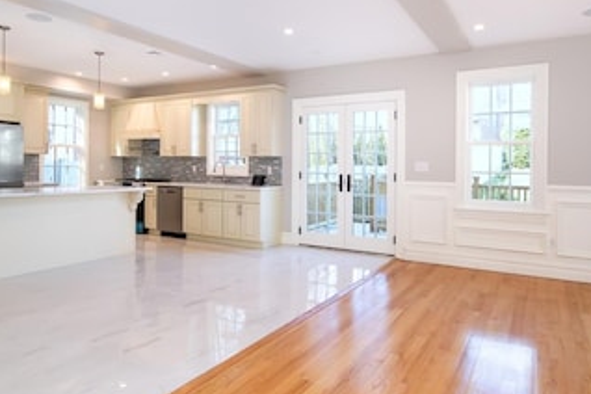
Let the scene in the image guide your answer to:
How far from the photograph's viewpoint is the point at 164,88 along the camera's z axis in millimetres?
7857

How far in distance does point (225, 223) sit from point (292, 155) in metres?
1.50

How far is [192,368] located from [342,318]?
1.37 meters

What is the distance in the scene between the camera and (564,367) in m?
2.75

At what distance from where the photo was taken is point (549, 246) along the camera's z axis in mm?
4936

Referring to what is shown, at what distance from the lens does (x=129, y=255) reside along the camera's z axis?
18.7 feet

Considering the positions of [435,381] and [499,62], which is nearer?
[435,381]

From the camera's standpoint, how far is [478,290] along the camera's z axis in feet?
14.5

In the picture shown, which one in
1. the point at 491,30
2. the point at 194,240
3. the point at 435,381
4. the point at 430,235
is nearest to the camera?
the point at 435,381

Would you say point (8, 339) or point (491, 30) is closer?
point (8, 339)

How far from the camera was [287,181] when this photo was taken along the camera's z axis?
21.9ft

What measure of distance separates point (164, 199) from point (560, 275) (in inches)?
229

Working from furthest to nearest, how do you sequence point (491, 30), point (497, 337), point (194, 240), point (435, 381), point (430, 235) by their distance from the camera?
point (194, 240) > point (430, 235) > point (491, 30) > point (497, 337) > point (435, 381)

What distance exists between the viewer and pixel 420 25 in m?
4.31

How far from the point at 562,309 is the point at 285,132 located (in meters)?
4.28

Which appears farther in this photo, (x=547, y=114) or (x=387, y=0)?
(x=547, y=114)

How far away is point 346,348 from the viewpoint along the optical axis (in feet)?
9.72

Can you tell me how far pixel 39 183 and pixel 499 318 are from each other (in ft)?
23.0

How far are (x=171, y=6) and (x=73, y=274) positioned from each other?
9.94 feet

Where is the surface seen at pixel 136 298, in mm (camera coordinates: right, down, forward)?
(-1459, 913, 3917)

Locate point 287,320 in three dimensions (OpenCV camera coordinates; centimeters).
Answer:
(-7, 97, 344)

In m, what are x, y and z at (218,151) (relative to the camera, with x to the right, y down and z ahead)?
(-1.35, -0.81, 7.35)

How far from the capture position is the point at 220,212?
22.0ft
